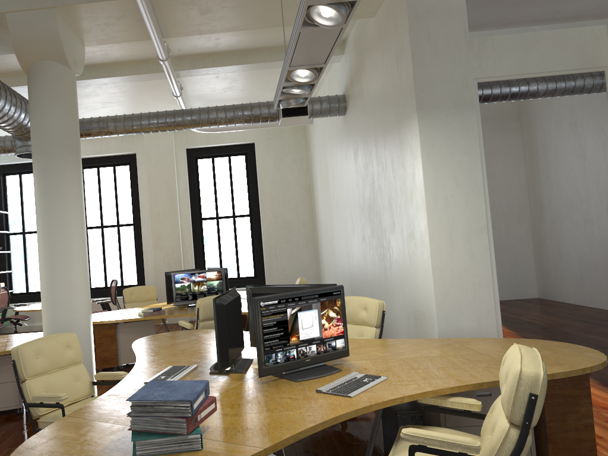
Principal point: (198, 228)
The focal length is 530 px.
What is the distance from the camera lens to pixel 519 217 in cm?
1154

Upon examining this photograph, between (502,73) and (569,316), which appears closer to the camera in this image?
(502,73)

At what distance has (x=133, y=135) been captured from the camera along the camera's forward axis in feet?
40.0

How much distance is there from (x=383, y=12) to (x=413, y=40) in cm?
91

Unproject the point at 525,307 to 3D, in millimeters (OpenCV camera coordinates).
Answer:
(6356, 1552, 10236)

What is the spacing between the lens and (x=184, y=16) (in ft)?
18.7

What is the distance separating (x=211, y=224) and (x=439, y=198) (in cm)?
1472

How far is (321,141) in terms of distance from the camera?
33.0 feet

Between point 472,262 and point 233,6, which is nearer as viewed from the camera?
point 472,262

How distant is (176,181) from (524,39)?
781 cm

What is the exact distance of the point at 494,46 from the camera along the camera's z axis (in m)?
4.95

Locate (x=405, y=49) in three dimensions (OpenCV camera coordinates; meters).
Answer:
(2.02, -1.75, 5.16)

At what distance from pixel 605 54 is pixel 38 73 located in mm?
5498

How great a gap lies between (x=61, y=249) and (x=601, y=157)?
30.7 feet

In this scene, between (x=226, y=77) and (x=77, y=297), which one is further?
(x=226, y=77)

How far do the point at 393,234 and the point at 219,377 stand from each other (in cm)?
331

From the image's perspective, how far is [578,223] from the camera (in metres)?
9.95

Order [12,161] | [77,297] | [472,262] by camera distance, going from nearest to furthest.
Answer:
1. [472,262]
2. [77,297]
3. [12,161]

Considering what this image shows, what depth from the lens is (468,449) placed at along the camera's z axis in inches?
93.1

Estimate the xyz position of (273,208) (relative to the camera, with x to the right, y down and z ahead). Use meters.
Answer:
(1.69, -0.44, 11.91)

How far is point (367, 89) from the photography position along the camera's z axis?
6.62 meters

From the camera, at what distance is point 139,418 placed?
242 centimetres

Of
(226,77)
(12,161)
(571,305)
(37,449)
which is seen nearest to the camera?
(37,449)
